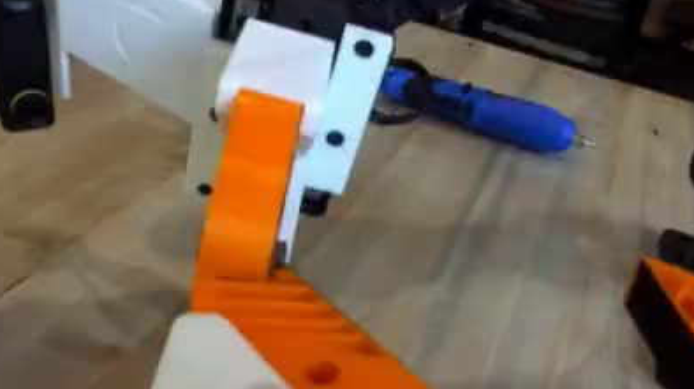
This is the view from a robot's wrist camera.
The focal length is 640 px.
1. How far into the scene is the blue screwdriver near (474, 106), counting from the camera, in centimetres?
67.6 centimetres
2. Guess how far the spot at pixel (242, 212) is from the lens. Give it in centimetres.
17.0 centimetres
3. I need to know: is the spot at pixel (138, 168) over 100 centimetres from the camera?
No
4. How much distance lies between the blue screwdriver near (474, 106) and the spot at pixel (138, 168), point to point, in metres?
0.344 metres
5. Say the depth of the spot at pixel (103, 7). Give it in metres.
0.283 metres
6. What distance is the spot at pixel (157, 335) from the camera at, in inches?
14.9 inches
